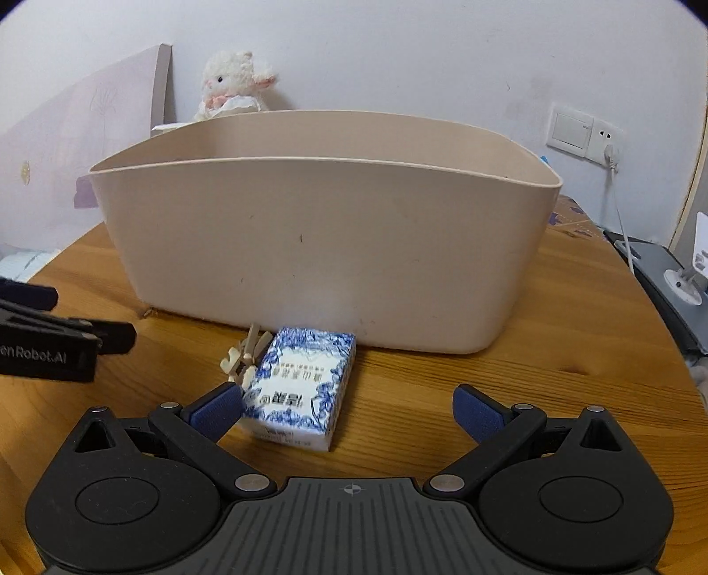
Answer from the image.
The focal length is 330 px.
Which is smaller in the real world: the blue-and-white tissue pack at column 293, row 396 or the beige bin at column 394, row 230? the blue-and-white tissue pack
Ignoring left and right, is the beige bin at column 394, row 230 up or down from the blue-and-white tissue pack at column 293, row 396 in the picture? up
